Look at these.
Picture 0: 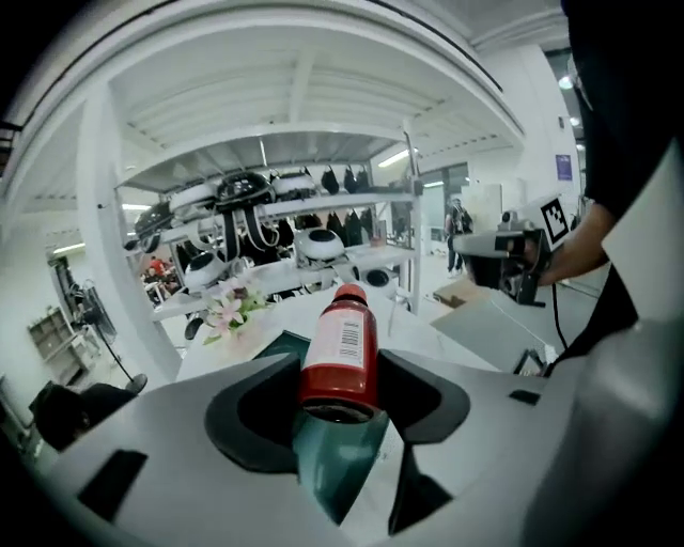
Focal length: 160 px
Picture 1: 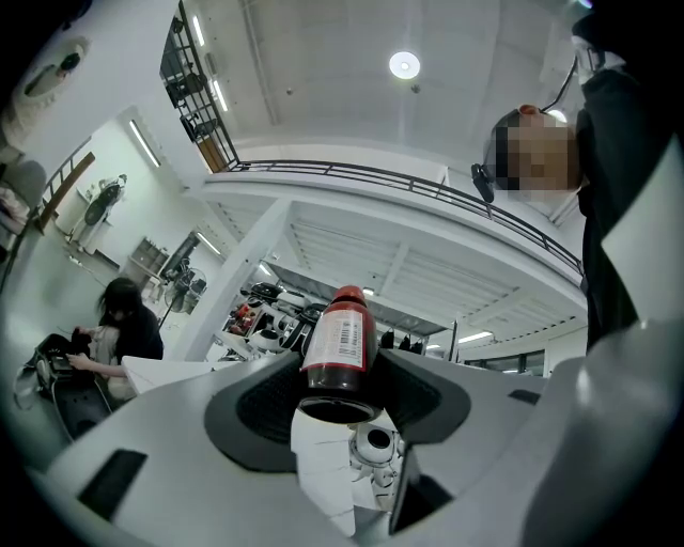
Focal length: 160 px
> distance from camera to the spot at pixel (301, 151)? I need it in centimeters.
356.0
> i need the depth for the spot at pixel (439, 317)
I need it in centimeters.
333.5
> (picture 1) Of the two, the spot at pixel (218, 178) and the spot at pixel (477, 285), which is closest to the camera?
spot at pixel (477, 285)
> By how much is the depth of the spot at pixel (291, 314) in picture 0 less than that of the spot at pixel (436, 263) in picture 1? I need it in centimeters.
147.4
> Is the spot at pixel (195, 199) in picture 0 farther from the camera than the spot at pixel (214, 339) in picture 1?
No.
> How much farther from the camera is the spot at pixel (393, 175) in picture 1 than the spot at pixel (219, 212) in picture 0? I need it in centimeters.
154.8
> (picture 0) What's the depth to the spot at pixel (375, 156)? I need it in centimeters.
121.5
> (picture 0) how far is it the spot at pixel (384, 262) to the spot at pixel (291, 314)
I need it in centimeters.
76.4
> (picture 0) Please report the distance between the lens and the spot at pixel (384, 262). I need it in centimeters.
108.5
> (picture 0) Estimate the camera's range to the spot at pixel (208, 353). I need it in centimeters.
36.7
